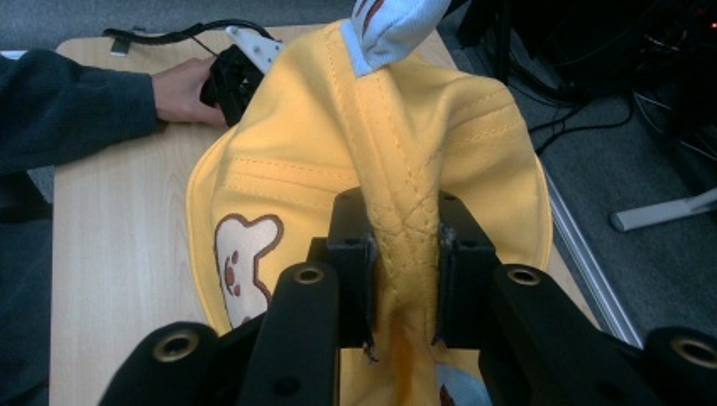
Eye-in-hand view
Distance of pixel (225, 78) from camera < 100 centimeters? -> yes
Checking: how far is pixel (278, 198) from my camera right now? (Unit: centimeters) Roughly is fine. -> 12 centimeters
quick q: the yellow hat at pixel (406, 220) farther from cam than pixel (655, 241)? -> no
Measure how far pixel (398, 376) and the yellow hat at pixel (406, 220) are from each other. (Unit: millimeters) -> 40 millimeters
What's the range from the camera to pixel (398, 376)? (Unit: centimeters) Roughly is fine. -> 9 centimeters
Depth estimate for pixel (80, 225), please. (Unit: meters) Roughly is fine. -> 0.41 meters
